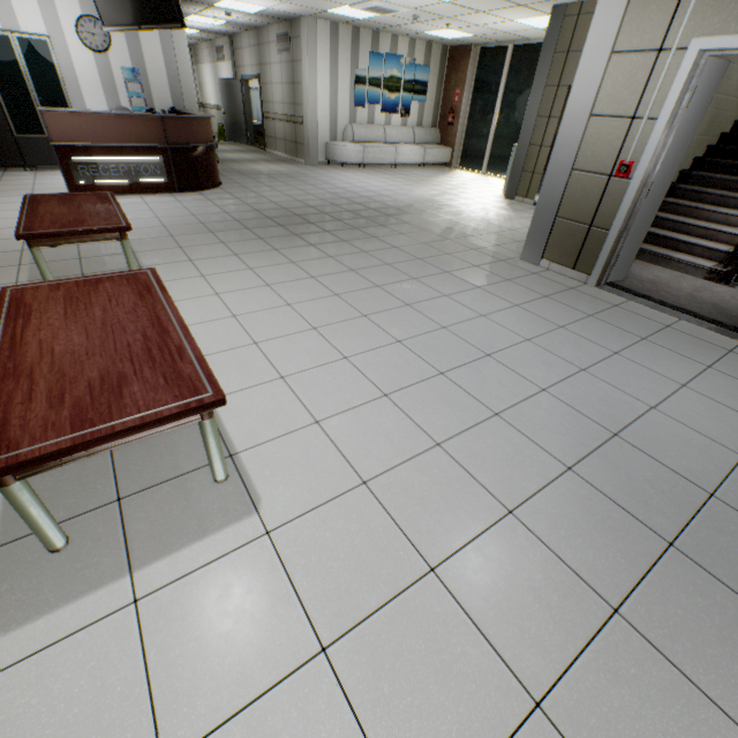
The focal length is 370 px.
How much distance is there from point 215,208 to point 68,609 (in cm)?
614

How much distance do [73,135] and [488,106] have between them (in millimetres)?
11012

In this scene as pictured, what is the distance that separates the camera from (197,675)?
1184 millimetres

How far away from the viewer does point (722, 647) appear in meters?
1.35

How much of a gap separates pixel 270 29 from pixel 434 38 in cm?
481

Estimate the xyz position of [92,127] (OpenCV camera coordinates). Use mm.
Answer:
(-4277, -3741, 5715)

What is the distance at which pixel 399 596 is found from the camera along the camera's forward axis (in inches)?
55.7

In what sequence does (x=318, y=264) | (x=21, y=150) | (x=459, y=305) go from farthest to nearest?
(x=21, y=150) → (x=318, y=264) → (x=459, y=305)

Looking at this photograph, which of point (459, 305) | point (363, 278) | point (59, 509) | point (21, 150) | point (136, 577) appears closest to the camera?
point (136, 577)

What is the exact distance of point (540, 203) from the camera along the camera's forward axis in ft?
14.8

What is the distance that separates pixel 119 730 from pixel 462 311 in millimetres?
3330

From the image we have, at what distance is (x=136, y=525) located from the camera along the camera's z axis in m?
1.58

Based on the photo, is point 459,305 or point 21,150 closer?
point 459,305

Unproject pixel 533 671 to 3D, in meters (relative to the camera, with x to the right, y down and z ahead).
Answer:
(0.56, 1.02, 1.25)

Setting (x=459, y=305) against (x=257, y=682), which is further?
(x=459, y=305)

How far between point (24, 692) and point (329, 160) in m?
12.5

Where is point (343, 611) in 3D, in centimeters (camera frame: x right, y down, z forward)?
(-10, 89, 136)

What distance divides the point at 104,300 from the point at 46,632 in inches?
62.1

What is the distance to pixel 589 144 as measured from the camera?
3.92 metres

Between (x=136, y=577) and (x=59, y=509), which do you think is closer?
(x=136, y=577)

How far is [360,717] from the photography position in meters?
1.13

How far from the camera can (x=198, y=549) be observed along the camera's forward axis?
59.5 inches

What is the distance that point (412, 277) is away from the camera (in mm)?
4152
